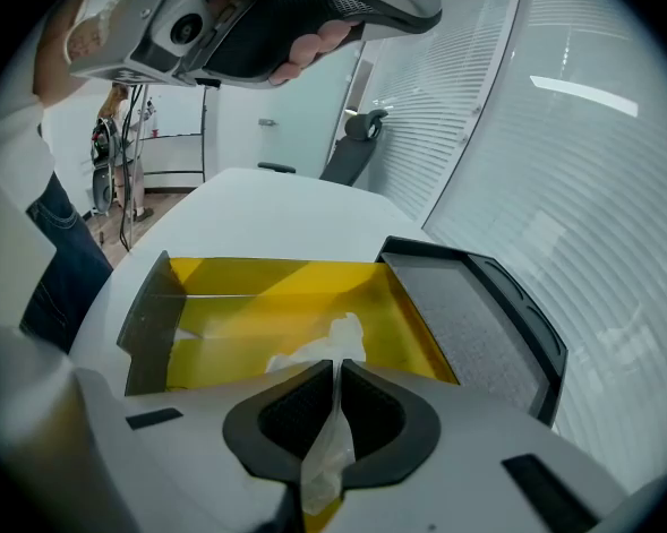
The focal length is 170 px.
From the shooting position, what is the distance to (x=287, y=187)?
17.10 inches

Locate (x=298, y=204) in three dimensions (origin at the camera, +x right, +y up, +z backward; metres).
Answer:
(-0.078, 0.138, -0.365)

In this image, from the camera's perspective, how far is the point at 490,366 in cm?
10.0

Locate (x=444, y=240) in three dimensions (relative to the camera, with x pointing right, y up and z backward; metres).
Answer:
(0.293, 0.072, -0.401)

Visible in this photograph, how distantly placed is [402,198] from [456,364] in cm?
60.6

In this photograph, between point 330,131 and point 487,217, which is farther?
point 330,131

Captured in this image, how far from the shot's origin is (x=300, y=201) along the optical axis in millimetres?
379

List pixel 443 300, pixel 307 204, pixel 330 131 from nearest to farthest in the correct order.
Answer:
pixel 443 300, pixel 307 204, pixel 330 131

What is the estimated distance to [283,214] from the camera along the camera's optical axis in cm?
31.6

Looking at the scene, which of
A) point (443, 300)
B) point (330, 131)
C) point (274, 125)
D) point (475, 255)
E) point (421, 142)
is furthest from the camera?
point (330, 131)

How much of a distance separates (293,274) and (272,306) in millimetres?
39

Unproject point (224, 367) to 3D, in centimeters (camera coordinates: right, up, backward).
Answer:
(-8.8, -7.9, -11.2)

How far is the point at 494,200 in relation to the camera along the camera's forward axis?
270mm

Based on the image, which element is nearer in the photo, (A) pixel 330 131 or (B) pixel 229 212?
(B) pixel 229 212

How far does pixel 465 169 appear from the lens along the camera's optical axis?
33.3 cm

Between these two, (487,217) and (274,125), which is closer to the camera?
(487,217)

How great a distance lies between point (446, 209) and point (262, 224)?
44.8 cm

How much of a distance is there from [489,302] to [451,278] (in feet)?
0.201

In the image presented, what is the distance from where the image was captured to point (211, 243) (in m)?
0.212

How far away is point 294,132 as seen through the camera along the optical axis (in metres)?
1.603

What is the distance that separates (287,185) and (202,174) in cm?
215.3

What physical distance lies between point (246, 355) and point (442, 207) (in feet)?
1.729

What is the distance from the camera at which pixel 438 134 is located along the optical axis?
1.322 feet
